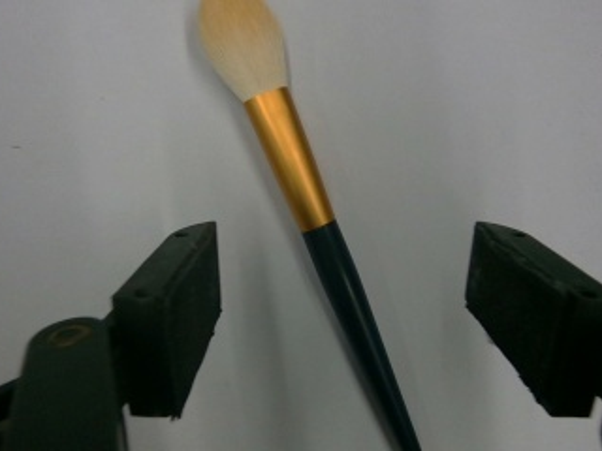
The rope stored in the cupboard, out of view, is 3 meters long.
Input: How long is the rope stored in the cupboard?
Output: The rope is 3 meters long.
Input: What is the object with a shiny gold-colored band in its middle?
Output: It is a brush.
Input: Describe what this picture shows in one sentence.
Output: A brush with pale bristles, a gold-colored ferrule and a dark handle lies on a light grey surface between two black gripper fingers.
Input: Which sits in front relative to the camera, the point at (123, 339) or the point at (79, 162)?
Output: point at (123, 339)
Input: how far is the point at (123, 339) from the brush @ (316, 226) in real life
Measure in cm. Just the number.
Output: 7.5
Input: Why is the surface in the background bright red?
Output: The surface isn't bright red; it is a plain light grey.
